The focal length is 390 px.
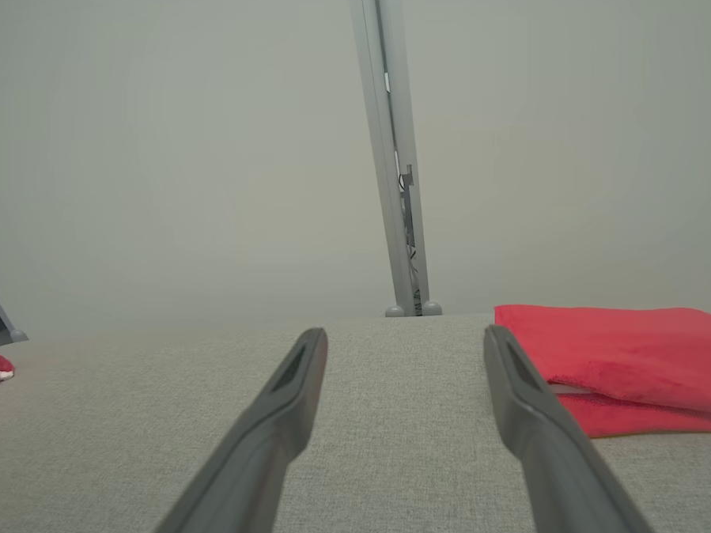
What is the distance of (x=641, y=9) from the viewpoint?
506 millimetres

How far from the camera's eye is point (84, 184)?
825 millimetres

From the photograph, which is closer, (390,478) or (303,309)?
(390,478)

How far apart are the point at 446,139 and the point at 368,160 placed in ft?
0.457

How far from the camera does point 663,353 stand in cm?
27.5

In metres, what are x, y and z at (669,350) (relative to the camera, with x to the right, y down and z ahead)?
(0.244, 0.066, 0.276)

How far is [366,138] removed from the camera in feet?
2.220

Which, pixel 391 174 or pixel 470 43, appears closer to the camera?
pixel 470 43

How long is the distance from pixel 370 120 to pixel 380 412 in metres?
0.507

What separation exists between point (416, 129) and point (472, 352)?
42.7 centimetres

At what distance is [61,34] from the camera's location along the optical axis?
713mm

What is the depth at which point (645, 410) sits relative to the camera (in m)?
0.251

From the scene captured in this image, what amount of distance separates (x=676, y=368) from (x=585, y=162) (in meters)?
0.446

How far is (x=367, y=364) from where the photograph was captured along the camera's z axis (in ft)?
1.225

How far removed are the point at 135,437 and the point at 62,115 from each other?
710 mm

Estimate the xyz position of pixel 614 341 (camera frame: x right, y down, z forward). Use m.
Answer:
(0.209, 0.061, 0.295)

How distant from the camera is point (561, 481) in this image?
0.059 metres

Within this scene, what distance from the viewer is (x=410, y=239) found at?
29.16 inches

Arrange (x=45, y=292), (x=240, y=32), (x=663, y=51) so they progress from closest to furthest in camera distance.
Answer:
1. (x=663, y=51)
2. (x=240, y=32)
3. (x=45, y=292)

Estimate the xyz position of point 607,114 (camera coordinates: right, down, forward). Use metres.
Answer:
(0.393, -0.239, 0.570)

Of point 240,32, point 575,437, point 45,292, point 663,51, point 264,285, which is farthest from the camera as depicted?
point 45,292

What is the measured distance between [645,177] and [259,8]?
2.226 feet

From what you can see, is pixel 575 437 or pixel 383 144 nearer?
pixel 575 437
